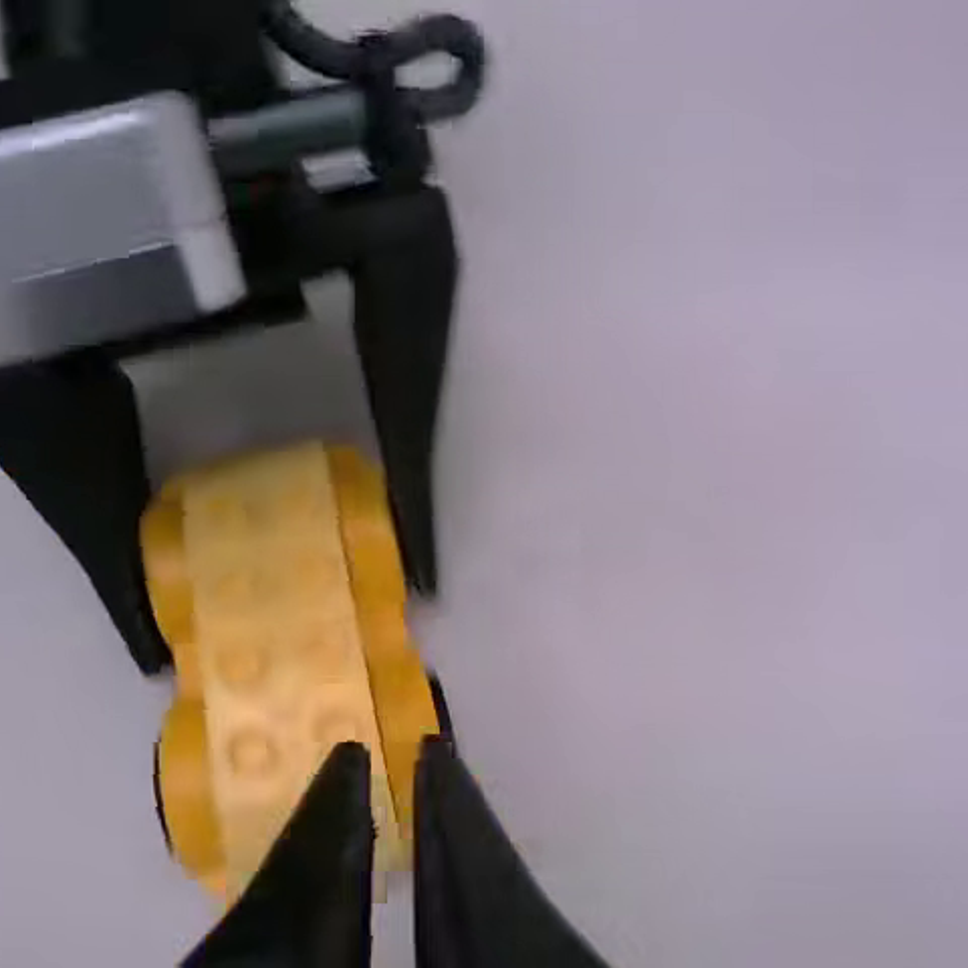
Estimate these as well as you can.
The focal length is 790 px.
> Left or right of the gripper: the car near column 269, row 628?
Left
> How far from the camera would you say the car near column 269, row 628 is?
156 mm
